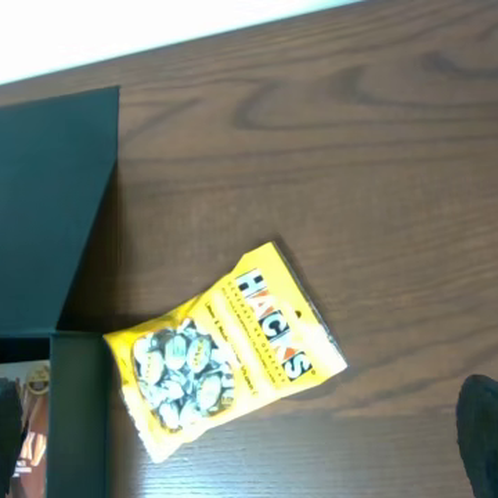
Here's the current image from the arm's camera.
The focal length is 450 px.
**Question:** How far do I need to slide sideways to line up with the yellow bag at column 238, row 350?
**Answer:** right: 3 millimeters

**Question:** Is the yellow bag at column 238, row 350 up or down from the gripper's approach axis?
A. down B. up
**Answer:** A

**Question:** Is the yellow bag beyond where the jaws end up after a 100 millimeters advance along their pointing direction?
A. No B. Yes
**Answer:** B

